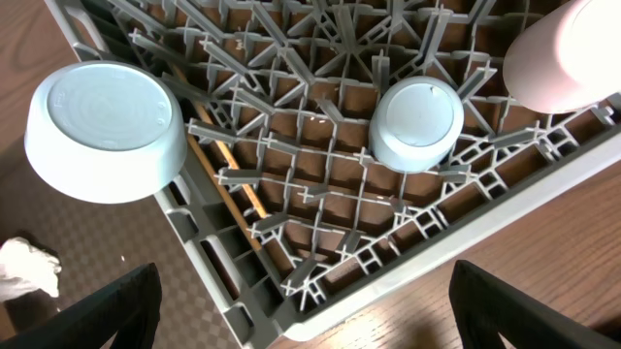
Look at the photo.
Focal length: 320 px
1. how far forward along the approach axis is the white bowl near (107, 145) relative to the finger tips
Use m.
The white bowl near (107, 145) is 0.136 metres ahead.
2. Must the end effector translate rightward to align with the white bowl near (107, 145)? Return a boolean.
false
